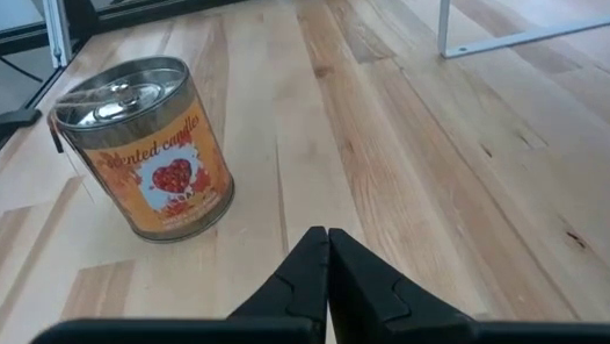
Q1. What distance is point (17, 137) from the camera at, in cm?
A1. It's about 37.3 cm away.

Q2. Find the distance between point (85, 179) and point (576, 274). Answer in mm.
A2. Looks like 331 mm.

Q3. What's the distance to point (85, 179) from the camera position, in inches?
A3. Its depth is about 11.8 in.

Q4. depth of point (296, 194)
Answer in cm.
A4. Its depth is about 24.8 cm.

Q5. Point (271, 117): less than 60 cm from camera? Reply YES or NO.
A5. YES

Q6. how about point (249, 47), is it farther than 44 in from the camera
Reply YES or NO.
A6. NO

